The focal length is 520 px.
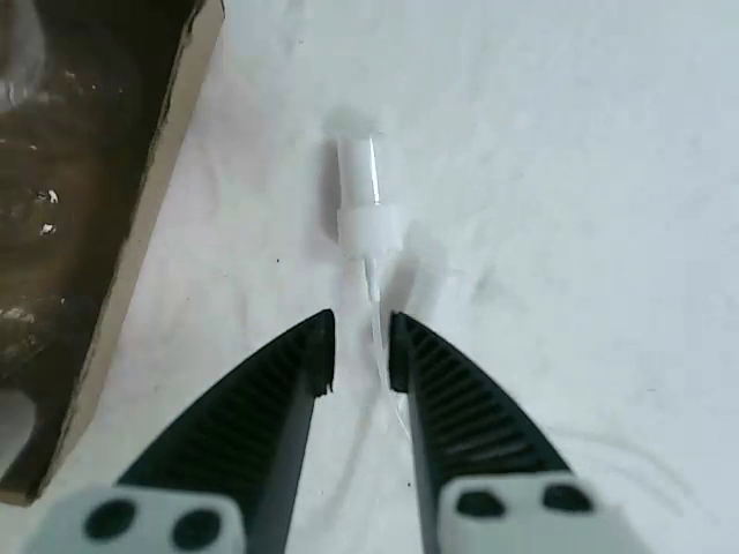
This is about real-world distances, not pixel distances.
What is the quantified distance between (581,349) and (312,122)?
0.482 feet

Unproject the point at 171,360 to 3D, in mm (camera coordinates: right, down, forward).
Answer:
(-73, 34, 200)

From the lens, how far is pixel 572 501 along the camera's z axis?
0.256ft

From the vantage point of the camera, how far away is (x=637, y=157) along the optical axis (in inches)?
8.54

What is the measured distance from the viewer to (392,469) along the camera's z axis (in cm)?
22.2

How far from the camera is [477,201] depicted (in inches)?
8.19

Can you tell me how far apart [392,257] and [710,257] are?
142 millimetres

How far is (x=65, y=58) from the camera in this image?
176mm

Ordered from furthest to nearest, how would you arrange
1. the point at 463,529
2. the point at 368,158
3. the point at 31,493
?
1. the point at 368,158
2. the point at 31,493
3. the point at 463,529

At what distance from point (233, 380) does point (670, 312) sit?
20.2 centimetres

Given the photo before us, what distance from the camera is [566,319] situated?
0.733 feet

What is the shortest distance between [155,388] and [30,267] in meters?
0.06

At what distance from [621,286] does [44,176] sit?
228 millimetres

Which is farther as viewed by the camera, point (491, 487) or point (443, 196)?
point (443, 196)

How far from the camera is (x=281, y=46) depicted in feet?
0.62

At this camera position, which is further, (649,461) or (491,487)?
(649,461)

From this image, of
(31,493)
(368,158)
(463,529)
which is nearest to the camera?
(463,529)

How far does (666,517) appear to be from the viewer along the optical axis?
9.72 inches

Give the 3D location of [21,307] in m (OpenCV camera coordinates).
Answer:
(-0.120, 0.013, 0.184)

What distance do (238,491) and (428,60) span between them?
0.547 feet

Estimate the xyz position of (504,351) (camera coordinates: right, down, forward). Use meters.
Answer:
(0.059, 0.034, 0.222)

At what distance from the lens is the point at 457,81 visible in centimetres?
20.0

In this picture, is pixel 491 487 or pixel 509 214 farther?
pixel 509 214
